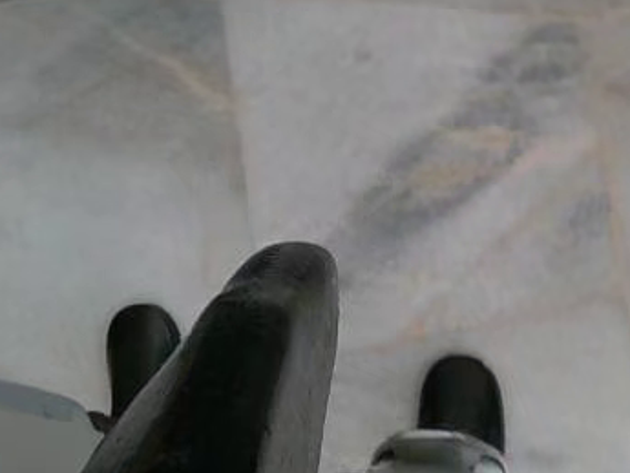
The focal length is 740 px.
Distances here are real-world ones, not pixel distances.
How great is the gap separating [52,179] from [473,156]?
410 mm

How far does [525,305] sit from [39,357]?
1.503ft

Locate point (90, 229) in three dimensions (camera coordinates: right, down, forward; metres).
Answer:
(-0.214, -0.008, 0.743)

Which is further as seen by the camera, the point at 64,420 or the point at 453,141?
the point at 453,141

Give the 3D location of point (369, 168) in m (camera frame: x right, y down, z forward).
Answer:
(0.051, -0.063, 0.684)

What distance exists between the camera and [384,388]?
663 mm

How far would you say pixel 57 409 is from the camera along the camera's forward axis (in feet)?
1.42

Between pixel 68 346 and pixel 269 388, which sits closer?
pixel 269 388

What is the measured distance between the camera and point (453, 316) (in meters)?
0.65

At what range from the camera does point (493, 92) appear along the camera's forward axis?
66.5cm

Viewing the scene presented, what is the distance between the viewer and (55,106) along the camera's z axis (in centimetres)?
76.4

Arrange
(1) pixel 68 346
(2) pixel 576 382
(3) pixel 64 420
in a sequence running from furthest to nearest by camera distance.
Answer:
1. (1) pixel 68 346
2. (2) pixel 576 382
3. (3) pixel 64 420

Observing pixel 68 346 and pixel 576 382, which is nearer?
pixel 576 382

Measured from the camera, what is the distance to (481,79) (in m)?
0.67

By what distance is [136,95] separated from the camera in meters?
0.74

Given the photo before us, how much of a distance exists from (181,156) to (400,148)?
0.692 feet

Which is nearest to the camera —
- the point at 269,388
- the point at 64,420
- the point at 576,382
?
the point at 269,388

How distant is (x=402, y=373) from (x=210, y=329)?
23.71 inches

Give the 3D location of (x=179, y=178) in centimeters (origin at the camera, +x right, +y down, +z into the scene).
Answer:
(-12.7, -5.7, 72.6)

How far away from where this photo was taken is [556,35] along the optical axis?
0.66m

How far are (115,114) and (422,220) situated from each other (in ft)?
1.04

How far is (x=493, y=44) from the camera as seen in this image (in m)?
0.67

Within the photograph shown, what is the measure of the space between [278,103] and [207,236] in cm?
14.2
